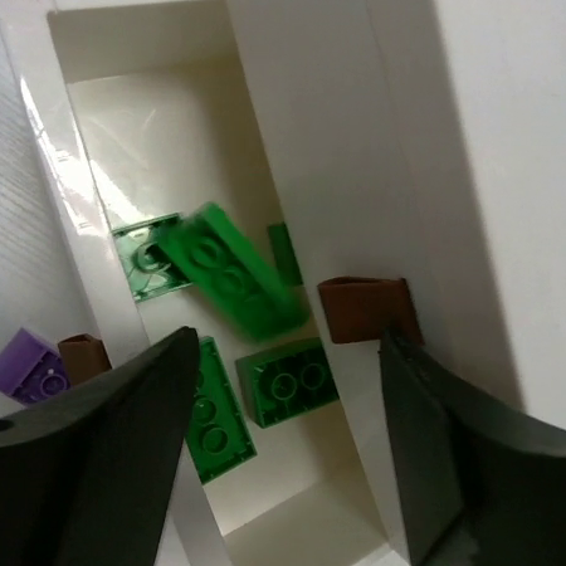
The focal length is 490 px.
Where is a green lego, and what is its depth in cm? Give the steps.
Pixel: (286, 380)
Opposite edges: (275, 348), (297, 414)
Size in pixels = sqrt((297 - 275)^2 + (414 - 348)^2) = 70 px
Physical size: about 3.4 cm
Depth = focal length * physical size / size in pixels = 490 * 3.4 / 70 = 23.8 cm
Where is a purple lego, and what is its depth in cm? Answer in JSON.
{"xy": [25, 371], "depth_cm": 26.2}
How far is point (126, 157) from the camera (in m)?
0.223
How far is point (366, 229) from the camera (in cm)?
14.4
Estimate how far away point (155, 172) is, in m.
0.229
